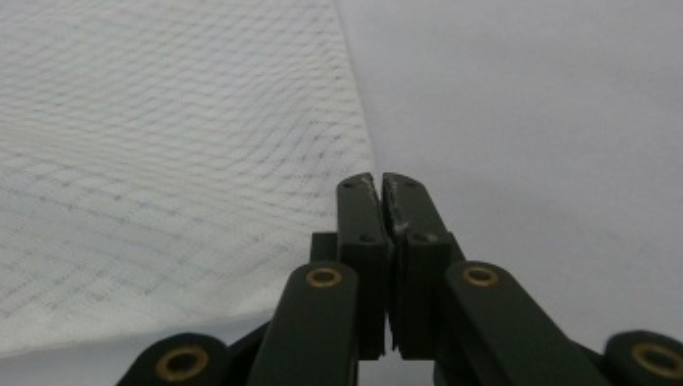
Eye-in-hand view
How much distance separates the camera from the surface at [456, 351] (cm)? 7.0 centimeters
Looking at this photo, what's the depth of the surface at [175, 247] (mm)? 139 millimeters
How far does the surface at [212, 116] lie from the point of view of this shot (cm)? 17.3 centimeters
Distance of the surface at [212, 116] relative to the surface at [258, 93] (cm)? 2.1 centimeters
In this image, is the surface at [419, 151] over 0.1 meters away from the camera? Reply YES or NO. YES
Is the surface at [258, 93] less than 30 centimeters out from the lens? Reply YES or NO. YES
